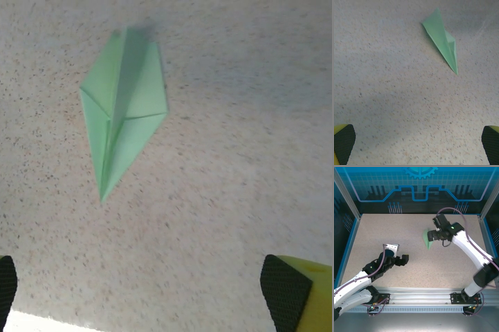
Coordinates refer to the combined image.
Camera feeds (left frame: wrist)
I want to know the distance between the gripper fingertips and the plane at pixel (123,103).
~26.2 cm
